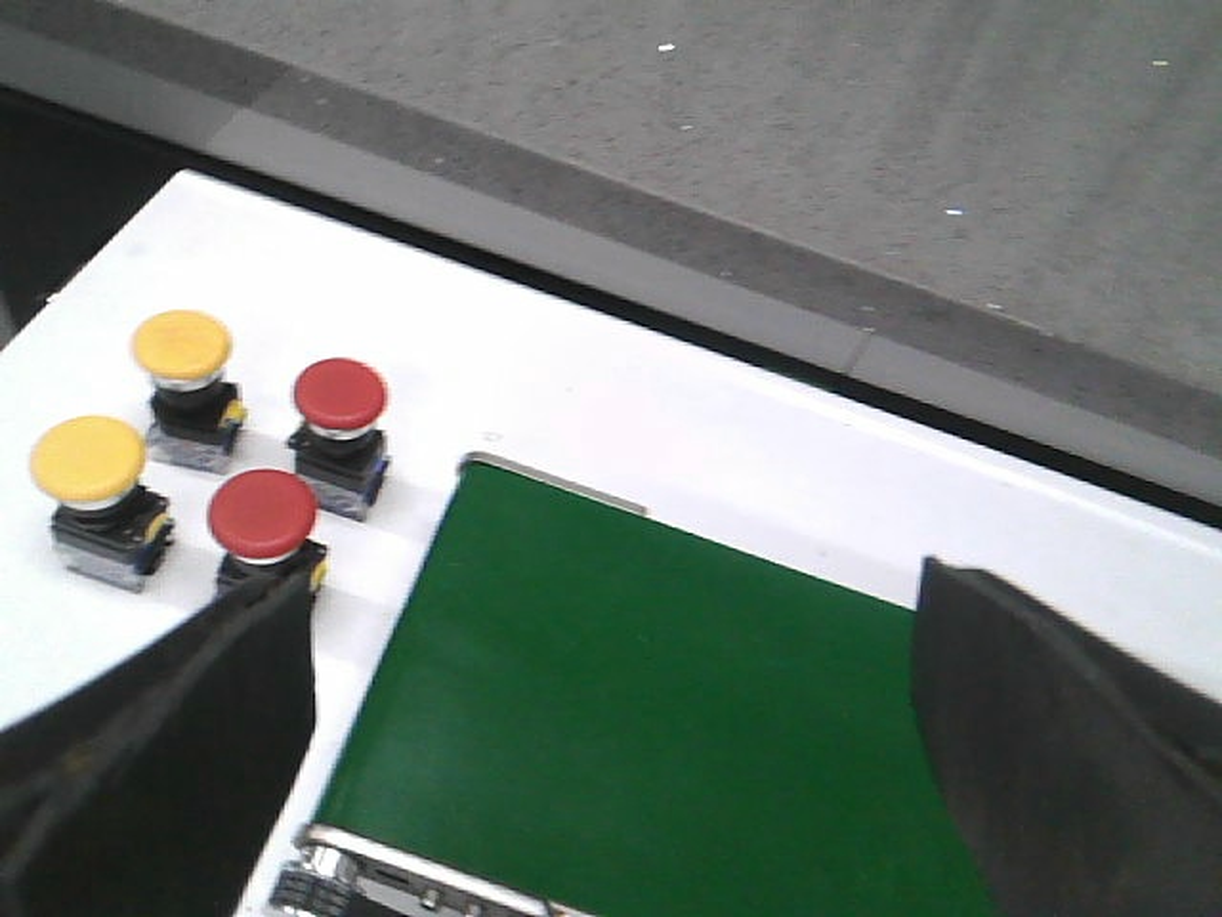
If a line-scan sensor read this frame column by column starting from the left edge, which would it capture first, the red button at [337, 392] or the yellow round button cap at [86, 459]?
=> The yellow round button cap.
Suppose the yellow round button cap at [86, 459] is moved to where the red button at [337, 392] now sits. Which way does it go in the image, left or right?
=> Right.
